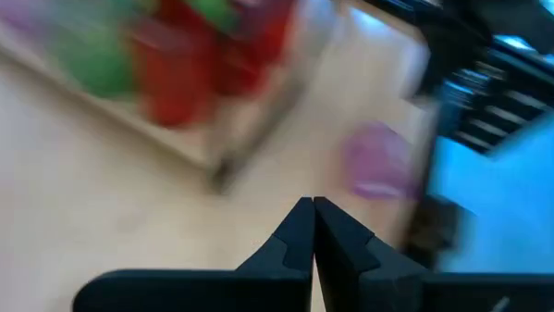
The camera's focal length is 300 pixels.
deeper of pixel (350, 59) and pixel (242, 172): pixel (350, 59)
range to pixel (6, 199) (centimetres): 25
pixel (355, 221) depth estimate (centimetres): 8
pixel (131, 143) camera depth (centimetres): 30
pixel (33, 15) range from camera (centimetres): 27
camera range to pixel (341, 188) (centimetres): 33
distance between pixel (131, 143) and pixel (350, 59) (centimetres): 33
